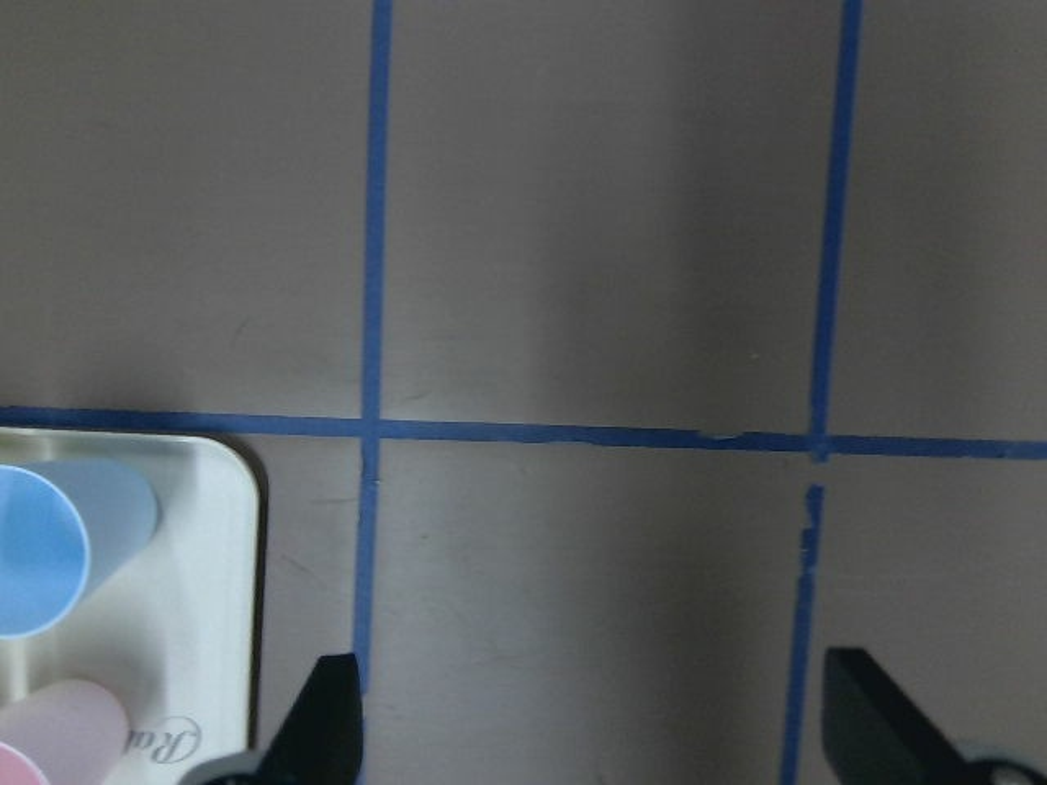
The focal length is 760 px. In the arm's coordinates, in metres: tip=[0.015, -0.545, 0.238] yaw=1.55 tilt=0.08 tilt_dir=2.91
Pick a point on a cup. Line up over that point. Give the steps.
Cup: at (77, 515)
Going straight down, the gripper lands at: (547, 484)
Error right in the image ≈ -0.205 m
Error up in the image ≈ 0.003 m
Image right, in the arm's axes = (cos(yaw), sin(yaw)) = (cos(1.55), sin(1.55)) = (0.021, 1.000)
Image up, in the arm's axes = (-sin(yaw), cos(yaw)) = (-1.000, 0.021)
Move = error right × image right + error up × image up = -0.205 × (0.021, 1.000) + 0.003 × (-1.000, 0.021) = (-0.007, -0.205) m
Goal = tip + move = (0.015, -0.545) + (-0.007, -0.205) = (0.008, -0.750) m
Distance to move = √((-0.007)² + (-0.205)²) = 0.205 m
Lined up to begin with (within 0.02 m)? 0.205 ≥ 0.02, so no
